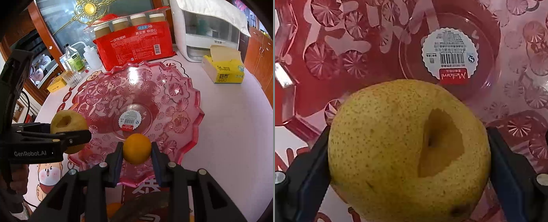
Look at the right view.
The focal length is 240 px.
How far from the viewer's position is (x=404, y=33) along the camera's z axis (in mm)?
212

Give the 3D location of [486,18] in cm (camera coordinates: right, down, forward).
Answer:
(7.9, -9.3, 22.8)

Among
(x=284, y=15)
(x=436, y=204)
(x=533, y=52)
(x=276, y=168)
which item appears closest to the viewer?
(x=436, y=204)

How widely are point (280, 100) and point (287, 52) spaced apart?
7.7 cm

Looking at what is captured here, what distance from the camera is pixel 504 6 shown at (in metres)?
0.222

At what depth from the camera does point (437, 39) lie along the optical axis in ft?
0.704

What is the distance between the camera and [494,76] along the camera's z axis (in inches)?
8.69

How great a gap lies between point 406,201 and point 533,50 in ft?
0.670

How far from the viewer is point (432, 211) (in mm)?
81

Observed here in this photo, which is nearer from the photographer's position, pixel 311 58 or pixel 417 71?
pixel 311 58

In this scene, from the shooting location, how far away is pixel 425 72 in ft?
0.687

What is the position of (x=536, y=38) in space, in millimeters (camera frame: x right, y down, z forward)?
(127, -69, 213)

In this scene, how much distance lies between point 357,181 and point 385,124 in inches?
0.88

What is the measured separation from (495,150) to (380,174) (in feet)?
0.163

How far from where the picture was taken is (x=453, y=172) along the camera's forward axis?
0.283ft

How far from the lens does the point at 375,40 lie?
0.203 meters

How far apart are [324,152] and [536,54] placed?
0.696 ft

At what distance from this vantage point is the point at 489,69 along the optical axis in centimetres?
22.1

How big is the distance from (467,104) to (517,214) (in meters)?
0.149

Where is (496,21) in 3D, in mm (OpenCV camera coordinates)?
(90, -91, 229)

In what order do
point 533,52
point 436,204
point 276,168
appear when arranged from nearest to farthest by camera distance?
point 436,204 < point 276,168 < point 533,52

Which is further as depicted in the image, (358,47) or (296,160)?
(358,47)

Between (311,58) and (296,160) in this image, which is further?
(311,58)
